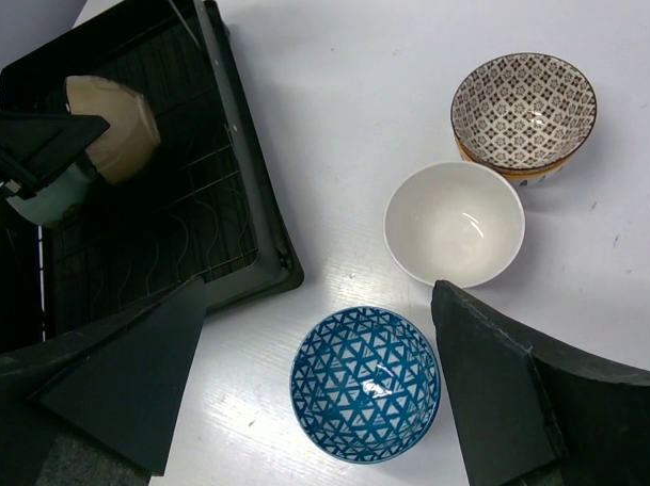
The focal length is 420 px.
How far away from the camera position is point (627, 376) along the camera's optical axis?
6.4cm

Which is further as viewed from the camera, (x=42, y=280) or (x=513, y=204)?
(x=42, y=280)

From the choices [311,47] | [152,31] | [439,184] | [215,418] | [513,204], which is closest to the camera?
[513,204]

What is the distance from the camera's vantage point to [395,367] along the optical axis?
0.37m

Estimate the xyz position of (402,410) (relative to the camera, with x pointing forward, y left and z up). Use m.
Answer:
(0.348, -0.065, -0.139)

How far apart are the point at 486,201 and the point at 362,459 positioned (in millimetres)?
238

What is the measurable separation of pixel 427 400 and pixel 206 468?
24.0 cm

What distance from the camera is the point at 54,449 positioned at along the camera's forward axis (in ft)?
0.24

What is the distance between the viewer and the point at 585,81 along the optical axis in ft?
1.13

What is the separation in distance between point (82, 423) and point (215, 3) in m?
0.60

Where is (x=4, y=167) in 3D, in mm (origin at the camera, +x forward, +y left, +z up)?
(339, 260, 61)

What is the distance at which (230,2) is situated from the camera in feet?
2.00

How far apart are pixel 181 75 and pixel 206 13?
0.09 metres

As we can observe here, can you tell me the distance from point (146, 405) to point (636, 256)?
1.331ft

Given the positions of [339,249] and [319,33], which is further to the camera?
[319,33]

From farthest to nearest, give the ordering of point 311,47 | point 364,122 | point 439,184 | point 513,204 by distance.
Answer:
point 311,47 → point 364,122 → point 439,184 → point 513,204

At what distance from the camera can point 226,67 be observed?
19.20 inches

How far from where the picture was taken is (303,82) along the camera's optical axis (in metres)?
0.53

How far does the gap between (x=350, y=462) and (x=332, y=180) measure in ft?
0.93

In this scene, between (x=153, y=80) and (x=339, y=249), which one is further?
(x=153, y=80)

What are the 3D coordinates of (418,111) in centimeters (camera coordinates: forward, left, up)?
(46.4, -10.5, 14.7)

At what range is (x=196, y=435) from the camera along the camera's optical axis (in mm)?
427

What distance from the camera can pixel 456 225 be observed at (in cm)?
40.1
